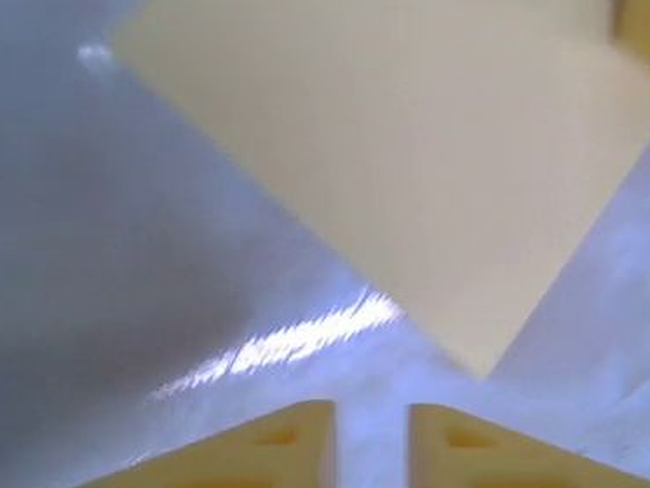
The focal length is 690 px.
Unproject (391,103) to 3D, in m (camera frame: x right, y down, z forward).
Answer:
(0.011, -0.024, 0.115)

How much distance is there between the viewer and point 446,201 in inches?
4.94

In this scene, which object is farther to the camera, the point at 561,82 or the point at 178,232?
the point at 561,82

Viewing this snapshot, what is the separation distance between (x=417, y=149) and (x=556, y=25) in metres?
0.039

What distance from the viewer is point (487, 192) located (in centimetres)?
13.0

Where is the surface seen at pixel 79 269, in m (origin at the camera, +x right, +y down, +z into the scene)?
(-0.035, 0.003, 0.100)

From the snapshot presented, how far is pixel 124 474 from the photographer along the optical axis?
74 millimetres

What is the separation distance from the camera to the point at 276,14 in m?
0.102

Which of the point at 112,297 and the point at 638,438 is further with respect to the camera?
the point at 638,438

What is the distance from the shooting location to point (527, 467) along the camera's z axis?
7.2 cm

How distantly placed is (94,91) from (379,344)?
0.215 feet

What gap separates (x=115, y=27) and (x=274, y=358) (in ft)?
0.191

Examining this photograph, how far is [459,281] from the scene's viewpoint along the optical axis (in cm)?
13.2

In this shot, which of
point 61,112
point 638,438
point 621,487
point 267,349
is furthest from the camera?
point 638,438

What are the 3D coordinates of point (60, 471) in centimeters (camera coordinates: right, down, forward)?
(-3.9, 3.3, 10.7)

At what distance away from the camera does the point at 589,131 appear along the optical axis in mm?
138

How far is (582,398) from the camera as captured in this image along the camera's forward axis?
157mm

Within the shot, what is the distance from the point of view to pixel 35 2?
8.8cm

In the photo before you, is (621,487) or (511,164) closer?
(621,487)

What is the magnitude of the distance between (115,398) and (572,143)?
9.7 cm

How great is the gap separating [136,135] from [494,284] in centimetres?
7.5

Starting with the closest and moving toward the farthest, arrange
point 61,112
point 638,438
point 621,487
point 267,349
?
point 621,487 → point 61,112 → point 267,349 → point 638,438

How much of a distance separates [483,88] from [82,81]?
0.069m
